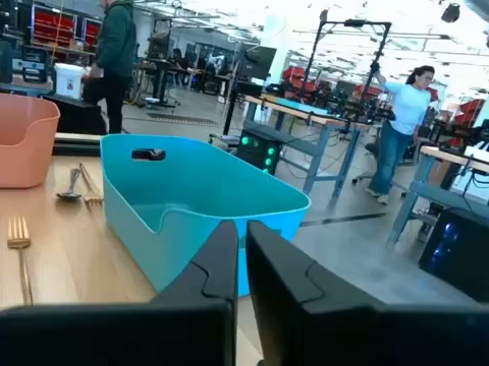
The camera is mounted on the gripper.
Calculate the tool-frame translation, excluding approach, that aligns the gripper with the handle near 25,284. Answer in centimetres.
The in-plane displacement from the gripper axis to the handle near 25,284 amounts to 19.0 centimetres to the left and 15.6 centimetres down.
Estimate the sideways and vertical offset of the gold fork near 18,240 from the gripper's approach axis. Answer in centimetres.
To center the gold fork near 18,240 on the tool axis, the gripper moves 23.2 centimetres to the left and 14.7 centimetres down.
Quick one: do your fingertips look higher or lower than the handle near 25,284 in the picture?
The fingertips are higher in the picture.
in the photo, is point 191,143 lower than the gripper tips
No.
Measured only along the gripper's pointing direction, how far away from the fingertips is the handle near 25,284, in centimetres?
The approach-axis offset between the TCP and the handle near 25,284 is 17.7 centimetres.
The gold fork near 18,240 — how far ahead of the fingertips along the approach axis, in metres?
The approach-axis offset between the TCP and the gold fork near 18,240 is 0.246 metres.
